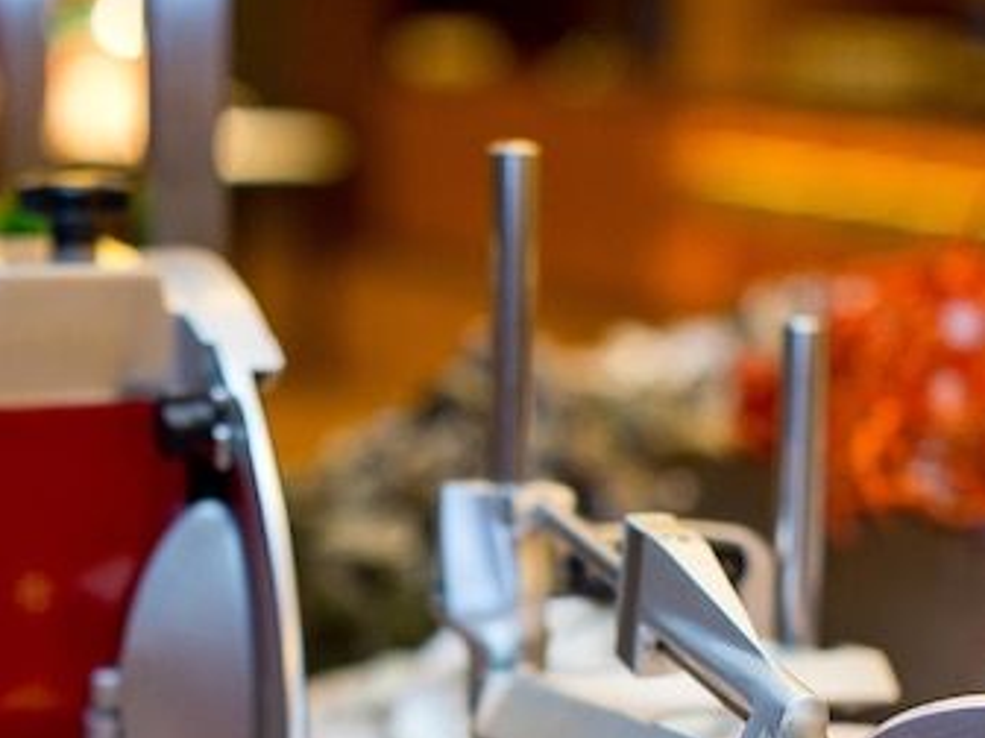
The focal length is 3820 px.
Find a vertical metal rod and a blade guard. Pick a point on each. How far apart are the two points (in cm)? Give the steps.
Vertical metal rod: at (514, 303), depth ≈ 166.9 cm
Blade guard: at (206, 736), depth ≈ 170.5 cm
Difference in the image plane ≈ 23.3 cm
Depth difference = 170.5 - 166.9 = 3.6 cm
Straight-line distance = √(difference in the image plane² + depth difference²) = √(23.3² + 3.6²) = 23.6 cm
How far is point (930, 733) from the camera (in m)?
1.33
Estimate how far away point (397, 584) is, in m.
2.32
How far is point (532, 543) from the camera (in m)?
1.66
